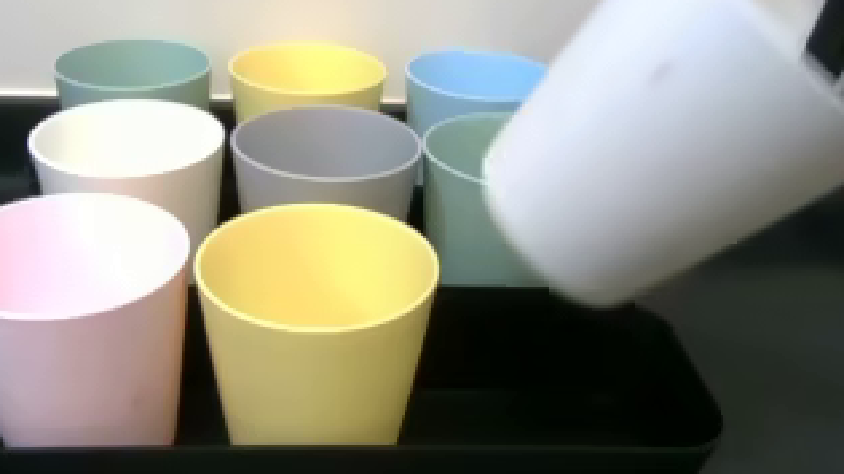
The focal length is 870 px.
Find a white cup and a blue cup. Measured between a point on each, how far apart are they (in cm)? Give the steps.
White cup: at (684, 132), depth ≈ 18.0 cm
Blue cup: at (505, 73), depth ≈ 44.5 cm
Difference across the image ≈ 8.1 cm
Depth difference = 44.5 - 18.0 = 26.5 cm
Straight-line distance = sqrt(difference across the image^2 + depth difference^2) = sqrt(8.1^2 + 26.5^2) = 27.7 cm
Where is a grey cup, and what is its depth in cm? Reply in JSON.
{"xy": [320, 153], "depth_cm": 36.3}
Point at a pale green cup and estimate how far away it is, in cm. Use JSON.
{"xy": [480, 266], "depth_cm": 34.6}
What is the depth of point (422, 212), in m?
0.368
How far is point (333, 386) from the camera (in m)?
0.255
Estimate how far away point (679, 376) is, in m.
0.313
